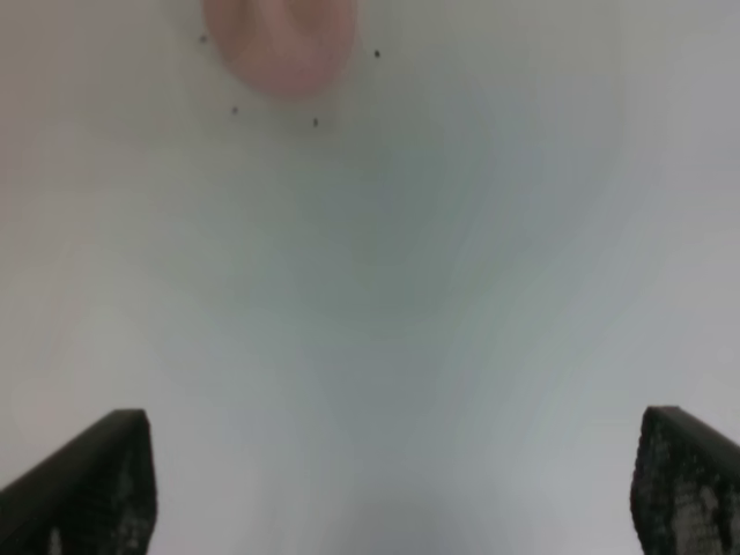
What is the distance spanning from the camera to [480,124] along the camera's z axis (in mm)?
318

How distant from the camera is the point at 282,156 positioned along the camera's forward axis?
32.1 cm

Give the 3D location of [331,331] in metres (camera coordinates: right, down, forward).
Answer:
(-0.019, 0.024, 0.322)

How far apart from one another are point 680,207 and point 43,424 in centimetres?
30.5

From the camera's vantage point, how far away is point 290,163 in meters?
0.320

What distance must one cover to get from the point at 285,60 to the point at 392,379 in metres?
0.150

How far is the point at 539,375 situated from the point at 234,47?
0.200 m

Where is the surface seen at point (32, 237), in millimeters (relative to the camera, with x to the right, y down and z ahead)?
(-155, -19, 324)

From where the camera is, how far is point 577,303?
319 mm

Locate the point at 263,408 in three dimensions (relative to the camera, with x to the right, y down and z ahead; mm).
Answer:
(-50, 60, 324)

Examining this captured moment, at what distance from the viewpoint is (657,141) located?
0.317m

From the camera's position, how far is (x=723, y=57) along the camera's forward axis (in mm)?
316

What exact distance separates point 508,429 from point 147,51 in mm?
237

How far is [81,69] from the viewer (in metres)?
0.322

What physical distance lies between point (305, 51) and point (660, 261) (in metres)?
0.183

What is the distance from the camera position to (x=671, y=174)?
31.7cm

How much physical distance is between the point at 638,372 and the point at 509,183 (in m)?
0.103

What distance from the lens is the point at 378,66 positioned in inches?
12.57
